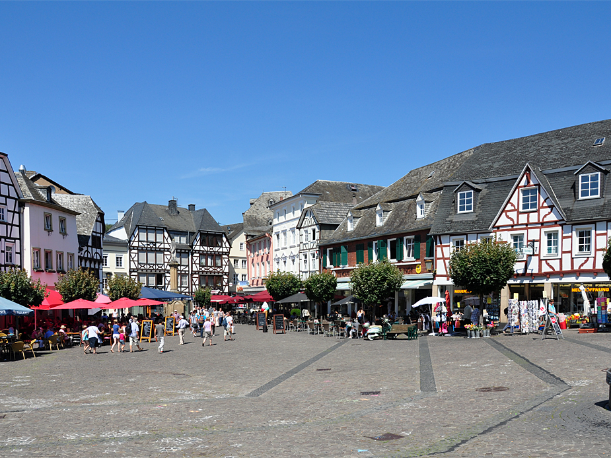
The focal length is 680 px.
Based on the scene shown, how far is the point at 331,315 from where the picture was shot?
161 ft

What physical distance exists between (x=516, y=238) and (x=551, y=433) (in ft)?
98.6

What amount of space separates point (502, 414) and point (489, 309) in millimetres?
28824

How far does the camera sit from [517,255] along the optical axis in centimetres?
3776

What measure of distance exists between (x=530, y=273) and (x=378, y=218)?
13558 millimetres

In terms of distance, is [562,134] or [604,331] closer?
[604,331]

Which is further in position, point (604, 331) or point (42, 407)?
point (604, 331)

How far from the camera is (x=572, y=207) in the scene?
35.7 meters

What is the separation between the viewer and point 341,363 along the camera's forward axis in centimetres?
2050

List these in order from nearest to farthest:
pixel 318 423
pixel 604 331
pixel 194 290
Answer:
pixel 318 423 < pixel 604 331 < pixel 194 290

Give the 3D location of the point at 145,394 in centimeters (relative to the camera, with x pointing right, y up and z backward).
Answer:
(-353, -365, -1505)

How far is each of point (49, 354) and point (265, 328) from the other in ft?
56.5

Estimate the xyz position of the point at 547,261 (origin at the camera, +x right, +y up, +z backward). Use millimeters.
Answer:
(13176, -1742, -36642)

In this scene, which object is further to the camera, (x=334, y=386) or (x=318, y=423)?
(x=334, y=386)

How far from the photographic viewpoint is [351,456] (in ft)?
28.5

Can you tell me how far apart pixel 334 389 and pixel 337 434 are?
503 centimetres

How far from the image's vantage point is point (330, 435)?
995 centimetres

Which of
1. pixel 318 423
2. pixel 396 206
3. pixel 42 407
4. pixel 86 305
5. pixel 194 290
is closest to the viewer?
pixel 318 423

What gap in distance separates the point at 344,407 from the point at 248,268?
218 feet

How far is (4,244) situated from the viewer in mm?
40957

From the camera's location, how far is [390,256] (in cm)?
4603

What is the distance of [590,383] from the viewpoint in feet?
45.8

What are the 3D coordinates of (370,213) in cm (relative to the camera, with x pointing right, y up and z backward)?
(482, 116, -5045)
